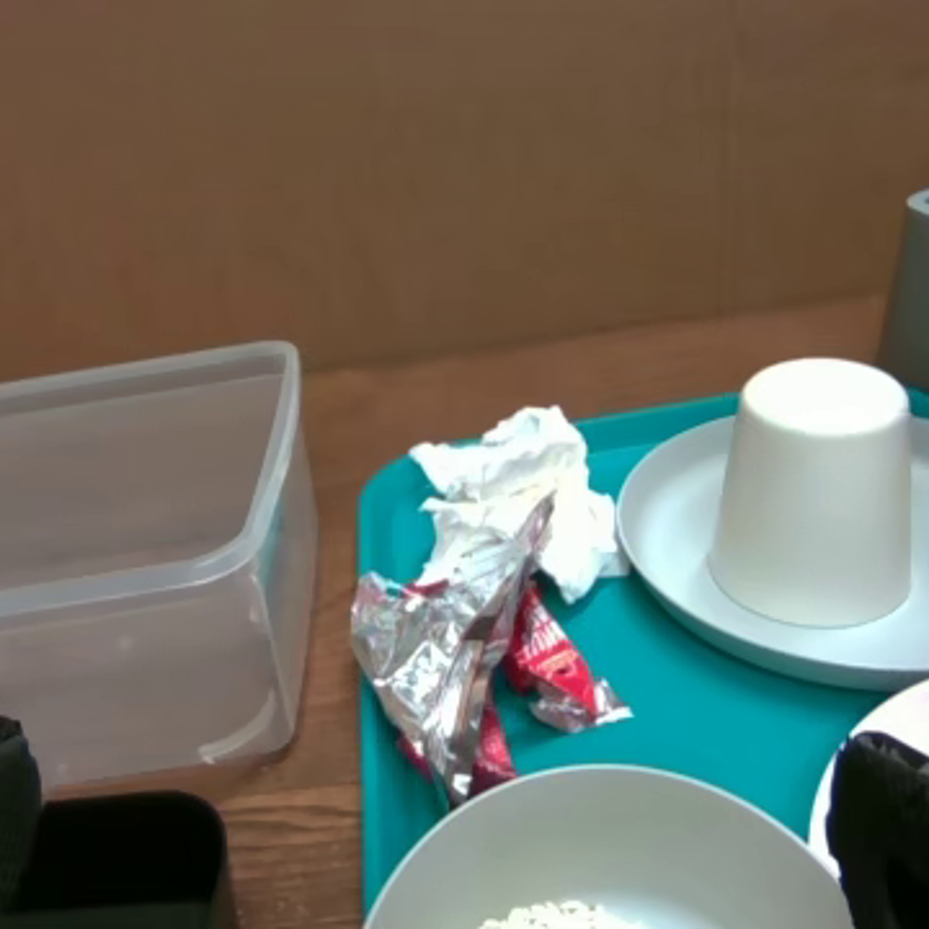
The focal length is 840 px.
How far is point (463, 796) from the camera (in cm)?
26.1
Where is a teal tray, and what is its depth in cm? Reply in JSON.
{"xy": [692, 703], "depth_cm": 30.2}
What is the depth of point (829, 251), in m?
0.588
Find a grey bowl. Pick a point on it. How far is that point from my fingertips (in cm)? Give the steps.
Where the fingertips would meet: at (427, 764), depth: about 9.5 cm
Grey bowl: at (643, 827), depth: about 22.5 cm
Forward = object depth - fingertip depth = 22.5 - 9.5 = 13.0 cm
Right of the fingertips: about 5.7 cm
Down from the fingertips: about 6.3 cm
Total distance = sqrt(forward^2 + right^2 + down^2) = sqrt(13.0^2 + 5.7^2 + 6.3^2) = 15.5 cm
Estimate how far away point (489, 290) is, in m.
0.601
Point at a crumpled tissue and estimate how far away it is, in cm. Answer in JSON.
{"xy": [509, 478], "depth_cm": 36.8}
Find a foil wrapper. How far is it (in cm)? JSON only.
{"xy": [432, 643], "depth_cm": 28.9}
